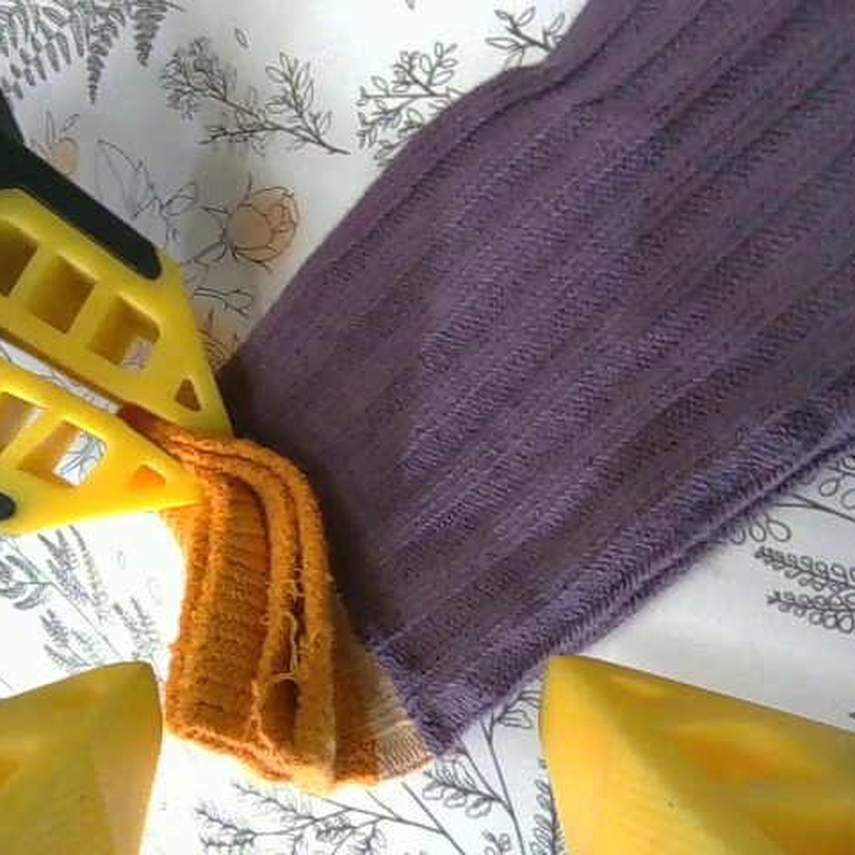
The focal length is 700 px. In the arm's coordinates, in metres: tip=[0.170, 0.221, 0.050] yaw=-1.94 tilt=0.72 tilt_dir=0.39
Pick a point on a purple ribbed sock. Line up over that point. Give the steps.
Purple ribbed sock: at (608, 310)
Going straight down, the gripper lands at: (430, 648)
Offset right in the image ≈ 0.029 m
Offset up in the image ≈ 0.054 m
Image right, in the arm's axes = (cos(yaw), sin(yaw)) = (cos(-1.94), sin(-1.94)) = (-0.361, -0.933)
Image up, in the arm's axes = (-sin(yaw), cos(yaw)) = (0.933, -0.361)
Move = offset right × image right + offset up × image up = 0.029 × (-0.361, -0.933) + 0.054 × (0.933, -0.361) = (0.040, -0.047) m
Target = tip + move = (0.170, 0.221) + (0.040, -0.047) = (0.210, 0.174) m
Length of the move = √(0.040² + (-0.047)²) = 0.062 m
Lined up to begin with (within 0.02 m)? 0.062 ≥ 0.02, so no
